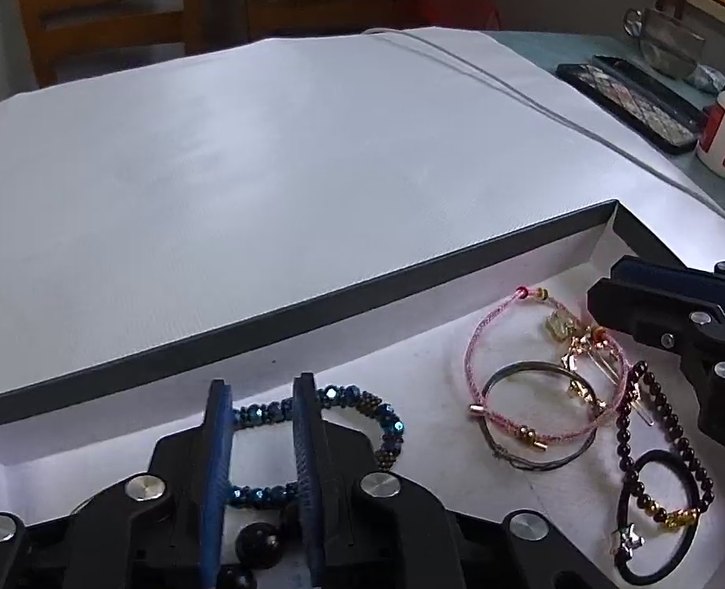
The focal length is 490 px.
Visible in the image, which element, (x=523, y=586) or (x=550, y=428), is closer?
(x=523, y=586)

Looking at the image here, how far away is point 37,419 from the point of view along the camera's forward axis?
0.406ft

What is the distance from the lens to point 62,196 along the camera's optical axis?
235mm

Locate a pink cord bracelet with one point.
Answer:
(493,377)

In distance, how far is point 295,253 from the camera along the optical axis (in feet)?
0.74

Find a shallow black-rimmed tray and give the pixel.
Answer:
(280,317)

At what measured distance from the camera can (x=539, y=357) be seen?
20.0 centimetres

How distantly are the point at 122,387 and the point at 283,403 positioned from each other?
5.7cm

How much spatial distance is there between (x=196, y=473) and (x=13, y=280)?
0.585 feet

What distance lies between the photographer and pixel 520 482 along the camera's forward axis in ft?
0.53

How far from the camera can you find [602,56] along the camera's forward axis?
1.715ft

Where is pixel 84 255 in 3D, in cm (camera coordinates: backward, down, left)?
(-20.7, -1.9, 13.4)

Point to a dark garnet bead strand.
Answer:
(659, 432)

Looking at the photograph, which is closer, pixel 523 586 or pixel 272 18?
pixel 523 586

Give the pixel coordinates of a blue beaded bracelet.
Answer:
(343, 408)

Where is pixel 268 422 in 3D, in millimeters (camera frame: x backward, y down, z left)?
(-164, 45, 32)

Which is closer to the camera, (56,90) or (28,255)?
(28,255)

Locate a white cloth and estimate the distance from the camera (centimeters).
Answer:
(107,195), 24.0 centimeters

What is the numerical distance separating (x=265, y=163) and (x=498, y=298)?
15.3 centimetres

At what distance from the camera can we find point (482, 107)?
36.0 centimetres

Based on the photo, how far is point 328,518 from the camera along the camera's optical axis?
0.08 meters

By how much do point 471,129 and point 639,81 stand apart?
32.9cm
